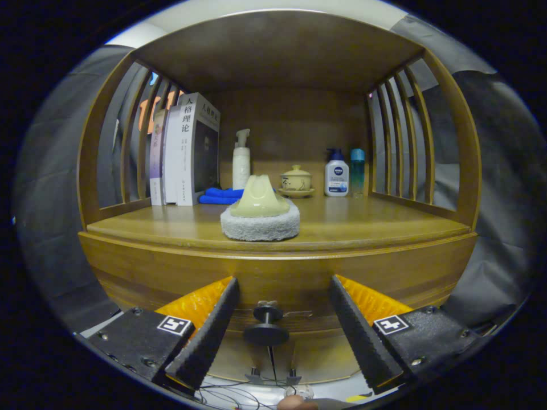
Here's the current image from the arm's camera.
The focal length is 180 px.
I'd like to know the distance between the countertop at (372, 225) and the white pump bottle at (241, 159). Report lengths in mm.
352 millimeters
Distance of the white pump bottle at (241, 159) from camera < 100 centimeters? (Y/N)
Y
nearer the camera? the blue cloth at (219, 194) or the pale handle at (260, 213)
the pale handle
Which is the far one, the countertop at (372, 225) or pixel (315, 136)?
pixel (315, 136)
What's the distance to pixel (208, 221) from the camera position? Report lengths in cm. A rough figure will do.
21 centimeters
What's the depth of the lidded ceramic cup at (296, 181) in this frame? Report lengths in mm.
400 millimeters
